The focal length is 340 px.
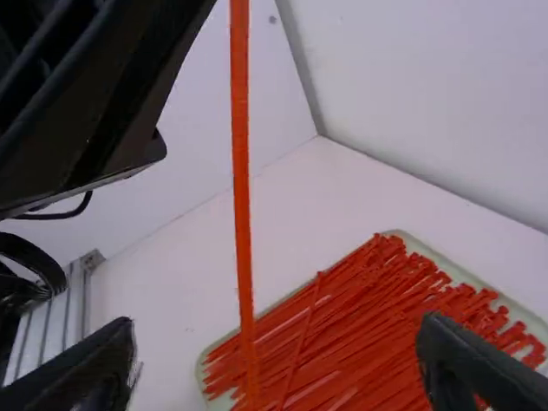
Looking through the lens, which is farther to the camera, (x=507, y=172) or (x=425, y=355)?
(x=507, y=172)

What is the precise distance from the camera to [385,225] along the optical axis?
57.3 cm

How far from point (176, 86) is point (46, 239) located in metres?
0.435

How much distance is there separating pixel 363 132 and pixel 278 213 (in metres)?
0.274

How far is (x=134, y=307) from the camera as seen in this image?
0.632m

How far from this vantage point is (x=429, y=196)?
595 mm

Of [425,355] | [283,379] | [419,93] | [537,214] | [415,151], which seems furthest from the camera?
[415,151]

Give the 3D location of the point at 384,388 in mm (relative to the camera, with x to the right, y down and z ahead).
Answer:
(122, 202, 369)

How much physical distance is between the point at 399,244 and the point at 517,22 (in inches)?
12.31

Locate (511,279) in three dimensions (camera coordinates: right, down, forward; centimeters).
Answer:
(30.1, 9.4, 42.4)

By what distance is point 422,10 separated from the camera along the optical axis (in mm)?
487

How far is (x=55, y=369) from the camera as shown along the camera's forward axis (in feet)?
0.214

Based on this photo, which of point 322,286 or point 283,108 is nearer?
point 322,286

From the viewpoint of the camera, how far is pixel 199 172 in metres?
0.821

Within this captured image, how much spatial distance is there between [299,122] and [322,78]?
0.127 metres

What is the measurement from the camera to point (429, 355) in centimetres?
9.1

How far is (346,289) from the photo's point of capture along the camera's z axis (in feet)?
1.596

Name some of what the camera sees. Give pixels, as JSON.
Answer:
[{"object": "hanging cable tie", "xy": [241, 214]}]
